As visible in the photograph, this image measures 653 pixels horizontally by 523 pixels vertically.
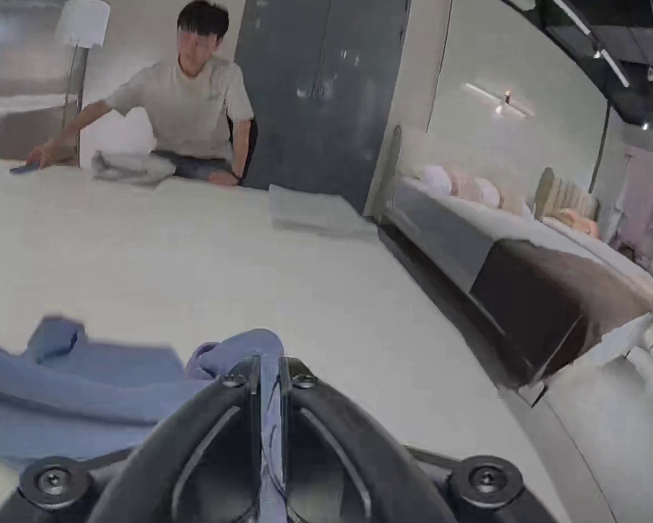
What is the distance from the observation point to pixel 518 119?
2740 millimetres

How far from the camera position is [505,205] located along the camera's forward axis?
8.154 ft

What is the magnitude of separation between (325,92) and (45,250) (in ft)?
7.970

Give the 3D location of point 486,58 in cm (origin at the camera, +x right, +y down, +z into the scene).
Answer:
(178.5, -201.7, 234.1)

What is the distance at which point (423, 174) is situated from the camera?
7.858 feet

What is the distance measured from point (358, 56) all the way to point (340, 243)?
223.8cm

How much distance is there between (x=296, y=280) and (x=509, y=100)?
3475 millimetres

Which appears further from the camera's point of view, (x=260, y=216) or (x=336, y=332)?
(x=260, y=216)

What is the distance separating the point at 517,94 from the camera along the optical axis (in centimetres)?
259.5

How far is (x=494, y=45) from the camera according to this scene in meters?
2.280

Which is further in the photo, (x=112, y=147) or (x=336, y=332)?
(x=112, y=147)

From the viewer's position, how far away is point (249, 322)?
0.397 meters

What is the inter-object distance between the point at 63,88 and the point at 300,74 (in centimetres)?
198.0

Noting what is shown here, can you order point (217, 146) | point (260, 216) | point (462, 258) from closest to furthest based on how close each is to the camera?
point (260, 216)
point (217, 146)
point (462, 258)

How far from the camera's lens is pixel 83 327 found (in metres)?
0.276

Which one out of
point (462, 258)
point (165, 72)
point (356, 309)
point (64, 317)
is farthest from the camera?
point (462, 258)

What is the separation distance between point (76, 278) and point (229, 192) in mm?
601

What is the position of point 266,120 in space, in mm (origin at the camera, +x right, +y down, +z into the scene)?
(-474, -1180, 2250)

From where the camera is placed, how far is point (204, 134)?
1082 mm

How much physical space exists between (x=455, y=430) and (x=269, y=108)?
248.1 centimetres

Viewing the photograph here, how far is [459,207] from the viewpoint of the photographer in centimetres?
185.8

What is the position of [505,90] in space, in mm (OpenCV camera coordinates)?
(2056, -1776, 2544)

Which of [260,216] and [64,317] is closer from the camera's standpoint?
[64,317]
